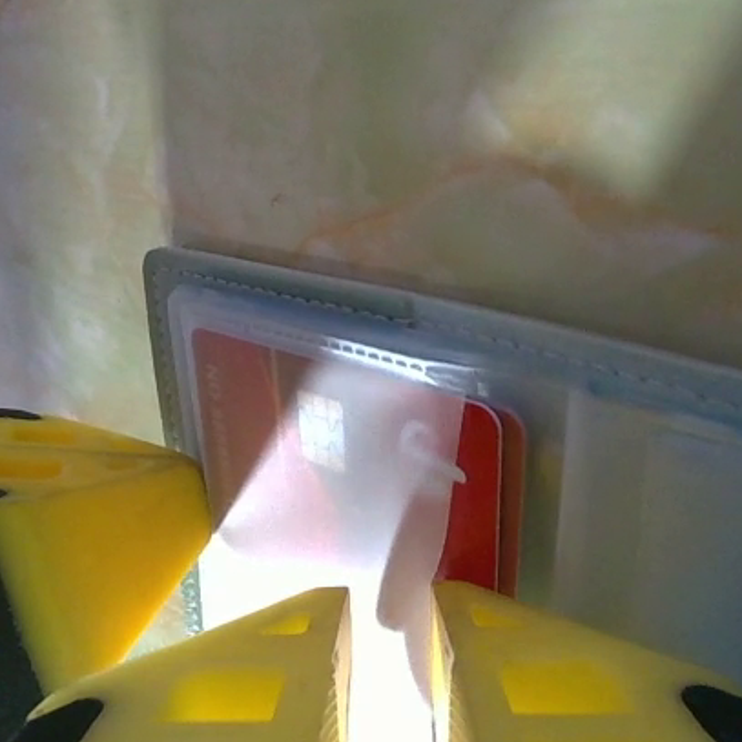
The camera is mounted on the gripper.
Q: How much space is there between your fingertips and the red credit card at x=285, y=425?
A: I'd put it at 1.2 in.
